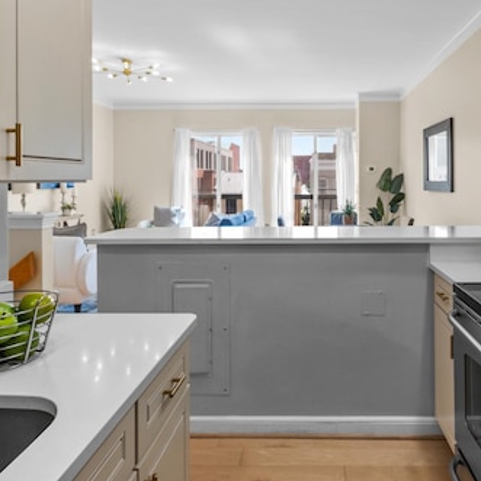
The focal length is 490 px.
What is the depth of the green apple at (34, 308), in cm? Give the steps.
Edges: (17, 307), (55, 307)
Physical span ≈ 8.9 cm
Span in pixels = 55 − 17 = 38 px
Depth = focal length × physical span ÷ span in pixels = 490 × 8.9 ÷ 38 = 114.8 cm
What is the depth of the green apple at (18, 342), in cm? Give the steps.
Edges: (1, 351), (39, 351)
Physical span ≈ 8.6 cm
Span in pixels = 39 − 1 = 38 px
Depth = focal length × physical span ÷ span in pixels = 490 × 8.6 ÷ 38 = 110.9 cm
